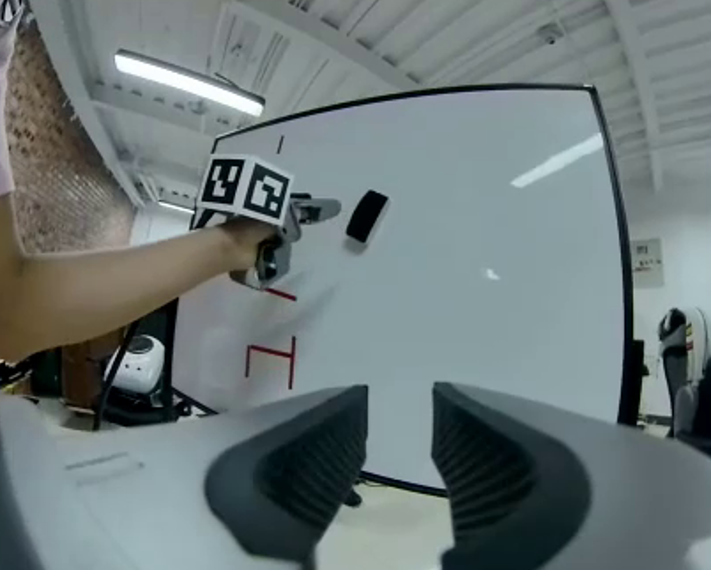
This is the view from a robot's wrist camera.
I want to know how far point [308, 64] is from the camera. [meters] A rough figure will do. 1.7 m
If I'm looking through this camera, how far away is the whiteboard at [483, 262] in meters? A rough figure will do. 0.5 m
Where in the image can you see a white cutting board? no white cutting board in this image
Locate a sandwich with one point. no sandwich visible
